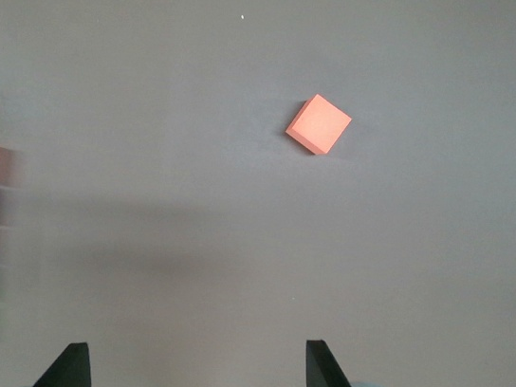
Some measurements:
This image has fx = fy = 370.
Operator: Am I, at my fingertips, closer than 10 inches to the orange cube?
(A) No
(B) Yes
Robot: (A) No
